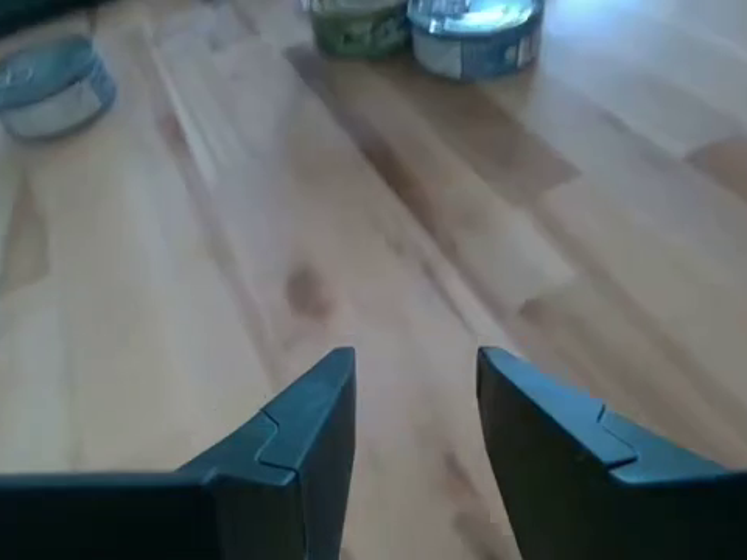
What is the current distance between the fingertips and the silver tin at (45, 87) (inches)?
Roughly 14 in.
